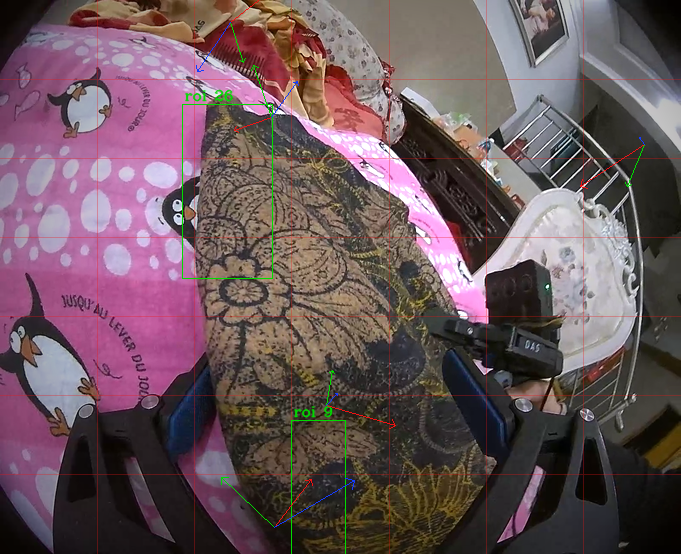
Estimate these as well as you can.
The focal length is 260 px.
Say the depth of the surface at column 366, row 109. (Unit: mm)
785
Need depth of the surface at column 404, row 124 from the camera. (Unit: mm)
1003
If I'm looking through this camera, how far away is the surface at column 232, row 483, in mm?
71
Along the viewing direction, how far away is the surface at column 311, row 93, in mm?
607
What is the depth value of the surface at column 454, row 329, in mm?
185
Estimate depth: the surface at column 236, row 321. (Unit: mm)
82
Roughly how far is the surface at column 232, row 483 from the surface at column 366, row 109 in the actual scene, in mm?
994
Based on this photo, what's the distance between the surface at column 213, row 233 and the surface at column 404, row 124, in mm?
1186
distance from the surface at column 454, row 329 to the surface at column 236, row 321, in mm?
163
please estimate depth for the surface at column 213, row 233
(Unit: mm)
94
